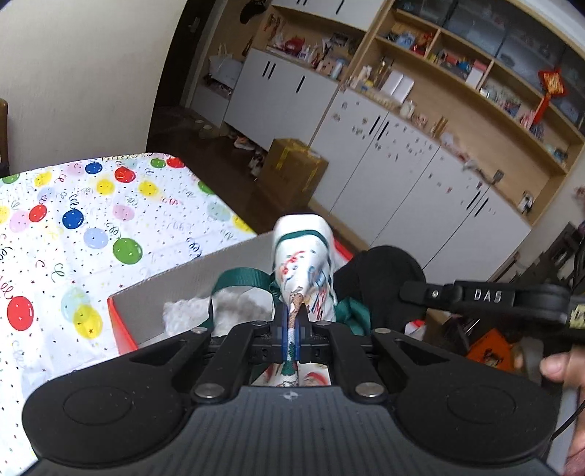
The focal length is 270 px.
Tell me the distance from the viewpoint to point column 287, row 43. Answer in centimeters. 201.4
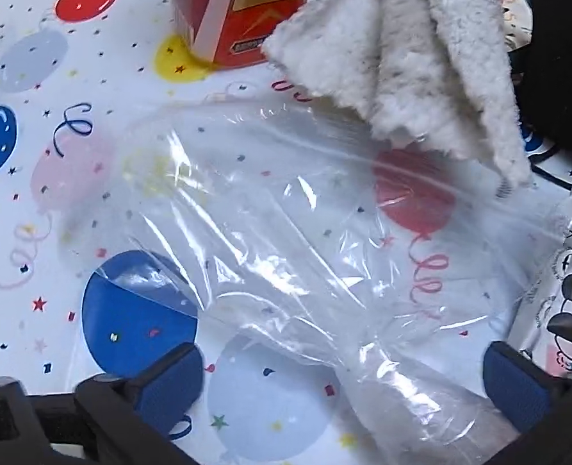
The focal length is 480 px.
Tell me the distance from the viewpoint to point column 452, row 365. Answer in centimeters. 16.8
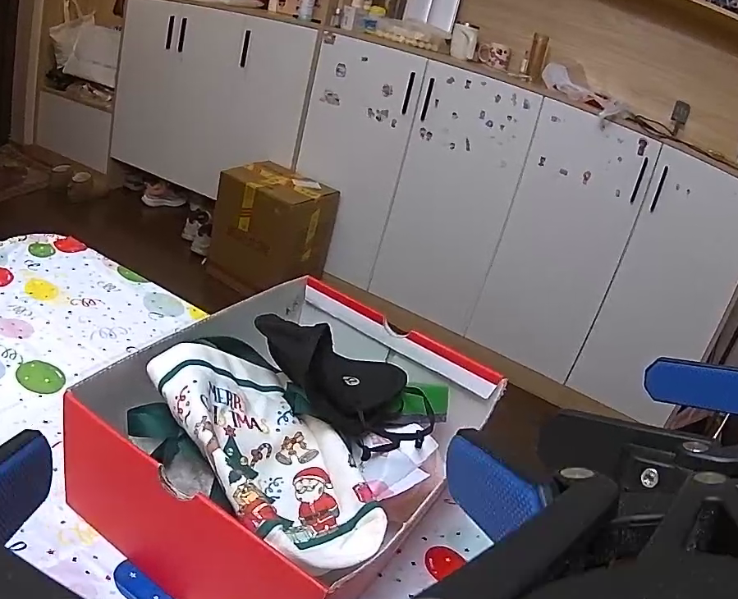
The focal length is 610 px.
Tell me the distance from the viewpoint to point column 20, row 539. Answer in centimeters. 34.3
